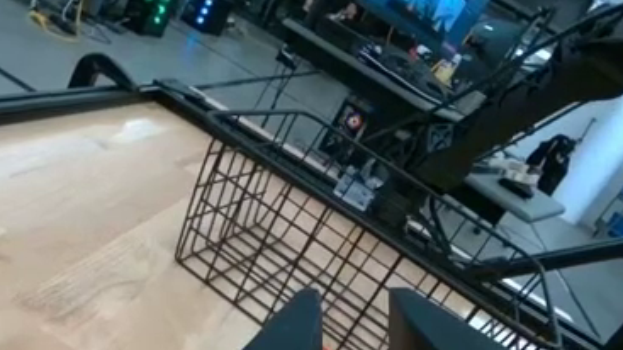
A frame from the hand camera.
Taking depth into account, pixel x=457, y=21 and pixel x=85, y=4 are 361.8cm apart.
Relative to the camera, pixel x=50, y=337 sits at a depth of 30.3cm.
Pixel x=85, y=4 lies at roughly 442.5cm from the camera.
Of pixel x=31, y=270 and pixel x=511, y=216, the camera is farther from pixel x=511, y=216.
